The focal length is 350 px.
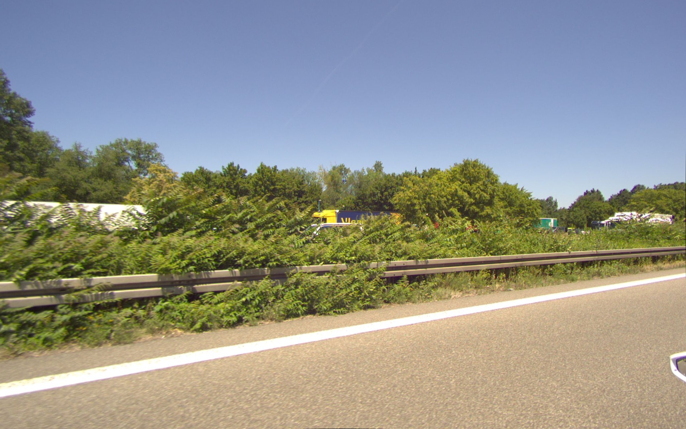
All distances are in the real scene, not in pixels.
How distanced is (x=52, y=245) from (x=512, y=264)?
31.9 feet

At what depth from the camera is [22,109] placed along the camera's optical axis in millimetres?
48626

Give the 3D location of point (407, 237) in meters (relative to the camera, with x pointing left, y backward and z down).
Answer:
(-1.49, -8.44, 0.47)

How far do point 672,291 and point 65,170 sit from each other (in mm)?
73868

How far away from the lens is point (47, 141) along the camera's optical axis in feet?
230

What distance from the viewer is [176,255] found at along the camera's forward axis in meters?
5.10

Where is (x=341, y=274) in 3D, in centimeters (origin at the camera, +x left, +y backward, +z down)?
(7, -618, 97)

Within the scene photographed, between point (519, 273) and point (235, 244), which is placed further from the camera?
point (519, 273)

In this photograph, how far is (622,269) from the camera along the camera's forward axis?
11.5 m

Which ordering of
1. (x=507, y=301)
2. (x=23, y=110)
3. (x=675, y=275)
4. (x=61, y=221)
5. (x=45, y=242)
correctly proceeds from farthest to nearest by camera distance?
1. (x=23, y=110)
2. (x=675, y=275)
3. (x=507, y=301)
4. (x=61, y=221)
5. (x=45, y=242)

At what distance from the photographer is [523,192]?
57435mm

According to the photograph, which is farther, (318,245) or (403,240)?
(403,240)

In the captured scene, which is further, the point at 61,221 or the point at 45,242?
the point at 61,221

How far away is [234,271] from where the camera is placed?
5.46m

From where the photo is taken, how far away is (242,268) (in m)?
5.48

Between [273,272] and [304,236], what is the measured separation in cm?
123

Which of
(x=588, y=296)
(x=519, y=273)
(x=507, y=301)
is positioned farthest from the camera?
(x=519, y=273)

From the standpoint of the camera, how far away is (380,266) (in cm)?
665

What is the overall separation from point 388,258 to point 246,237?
3.35m

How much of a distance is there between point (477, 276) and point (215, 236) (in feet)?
18.8

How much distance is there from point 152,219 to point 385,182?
70.7 metres

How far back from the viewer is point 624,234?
15.3 metres

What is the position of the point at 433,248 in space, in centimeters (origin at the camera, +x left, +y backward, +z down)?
(-200, -804, 68)
